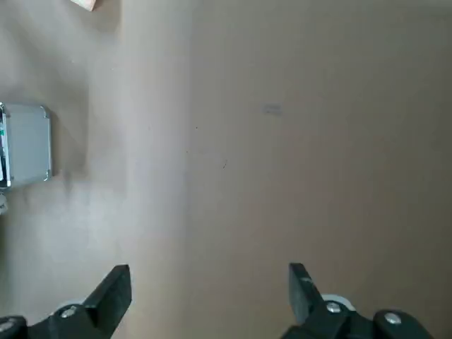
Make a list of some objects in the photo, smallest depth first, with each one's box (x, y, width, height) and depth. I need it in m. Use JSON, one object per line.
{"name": "white object", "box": [0, 194, 8, 21], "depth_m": 0.497}
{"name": "white object", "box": [0, 103, 52, 86], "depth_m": 0.531}

